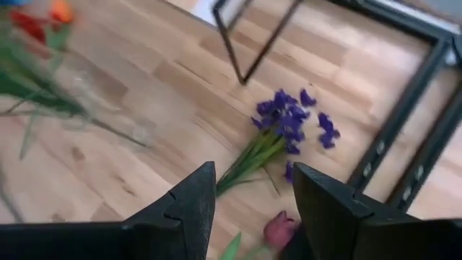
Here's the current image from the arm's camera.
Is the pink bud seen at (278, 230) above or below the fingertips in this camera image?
below
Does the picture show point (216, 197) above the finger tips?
no
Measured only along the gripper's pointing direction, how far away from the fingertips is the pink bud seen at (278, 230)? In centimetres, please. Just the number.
15.0
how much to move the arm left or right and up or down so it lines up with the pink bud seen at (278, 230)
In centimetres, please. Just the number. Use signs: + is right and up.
(+4.7, -18.1)
